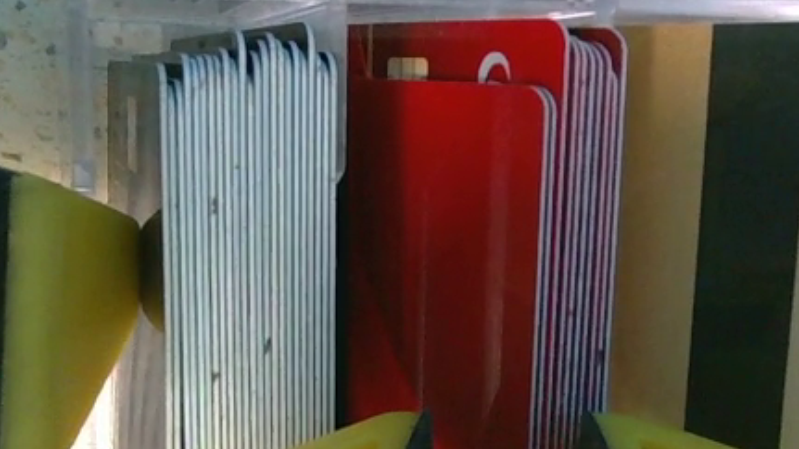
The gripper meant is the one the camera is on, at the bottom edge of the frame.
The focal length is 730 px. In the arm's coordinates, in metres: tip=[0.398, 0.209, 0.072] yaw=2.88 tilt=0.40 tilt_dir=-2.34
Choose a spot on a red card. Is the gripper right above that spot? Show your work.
Red card: at (458, 284)
Where the gripper would land: (506, 448)
Offset right in the image ≈ -0.005 m
Offset up in the image ≈ 0.020 m
Image right, in the arm's axes = (cos(yaw), sin(yaw)) = (cos(2.88), sin(2.88)) = (-0.966, 0.259)
Image up, in the arm's axes = (-sin(yaw), cos(yaw)) = (-0.259, -0.966)
Move = offset right · image right + offset up · image up = -0.005 · (-0.966, 0.259) + 0.020 · (-0.259, -0.966) = (0.000, -0.021) m
New position = tip + move = (0.398, 0.209) + (0.000, -0.021) = (0.398, 0.188) m
Distance to move = √(0.000² + (-0.021)²) = 0.021 m
Lined up (within 0.02 m)? 0.021 ≥ 0.02, so no
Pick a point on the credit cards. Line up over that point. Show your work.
Credit cards: at (253, 243)
Where the gripper would land: (506, 448)
Offset right in the image ≈ -0.030 m
Offset up in the image ≈ 0.027 m
Image right, in the arm's axes = (cos(yaw), sin(yaw)) = (cos(2.88), sin(2.88)) = (-0.966, 0.259)
Image up, in the arm's axes = (-sin(yaw), cos(yaw)) = (-0.259, -0.966)
Move = offset right · image right + offset up · image up = -0.030 · (-0.966, 0.259) + 0.027 · (-0.259, -0.966) = (0.022, -0.034) m
New position = tip + move = (0.398, 0.209) + (0.022, -0.034) = (0.420, 0.175) m
Distance to move = √(0.022² + (-0.034)²) = 0.040 m
Lined up before the move (within 0.02 m)? 0.040 ≥ 0.02, so no
